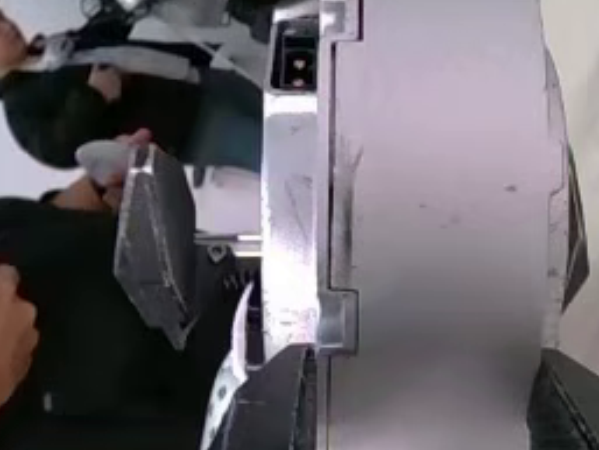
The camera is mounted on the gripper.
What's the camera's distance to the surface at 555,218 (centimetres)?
9.6
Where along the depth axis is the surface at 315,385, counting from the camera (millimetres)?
100
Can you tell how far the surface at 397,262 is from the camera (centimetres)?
9.6
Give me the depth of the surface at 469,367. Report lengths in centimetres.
9.9
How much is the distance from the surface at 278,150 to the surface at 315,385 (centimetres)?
2.9
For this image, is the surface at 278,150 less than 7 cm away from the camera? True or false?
False.
